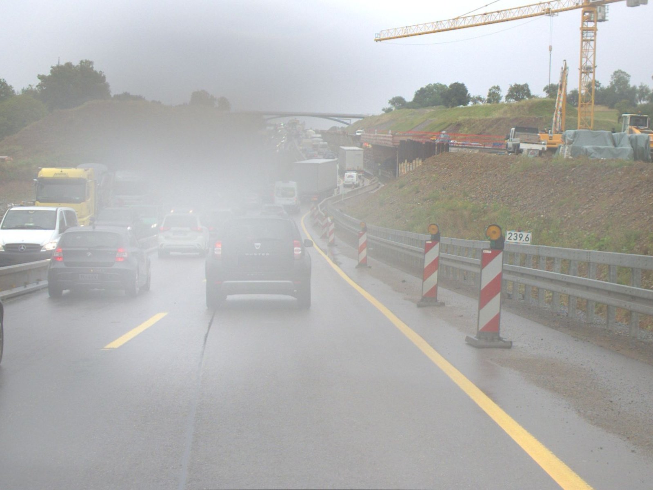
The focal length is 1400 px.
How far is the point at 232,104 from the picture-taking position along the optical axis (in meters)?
23.0

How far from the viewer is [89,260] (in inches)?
1026

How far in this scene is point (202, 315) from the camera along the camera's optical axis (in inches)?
897

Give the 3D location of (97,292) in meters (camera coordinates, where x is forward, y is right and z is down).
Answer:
(26.12, -4.29, 0.89)

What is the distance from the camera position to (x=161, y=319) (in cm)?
2104

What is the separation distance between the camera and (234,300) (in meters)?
23.0

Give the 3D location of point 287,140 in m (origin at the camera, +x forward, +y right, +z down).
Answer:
(23.04, -0.64, -1.71)

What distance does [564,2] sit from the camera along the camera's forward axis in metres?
16.9

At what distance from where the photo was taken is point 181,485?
812 centimetres

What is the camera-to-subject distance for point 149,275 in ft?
86.7

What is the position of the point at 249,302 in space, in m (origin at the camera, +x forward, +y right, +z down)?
(23.06, -1.28, 0.94)

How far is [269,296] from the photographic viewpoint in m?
23.2
